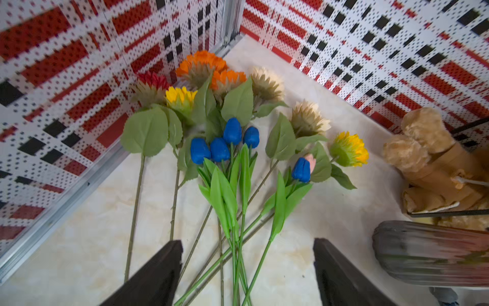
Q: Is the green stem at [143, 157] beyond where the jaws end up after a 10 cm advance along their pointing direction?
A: yes
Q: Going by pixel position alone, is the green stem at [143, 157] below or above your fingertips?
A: above
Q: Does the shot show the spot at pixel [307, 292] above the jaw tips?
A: no
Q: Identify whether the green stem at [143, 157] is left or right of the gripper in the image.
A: left
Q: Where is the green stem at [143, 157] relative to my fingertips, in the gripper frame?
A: 17.8 cm to the left, 5.5 cm down, 19.7 cm forward
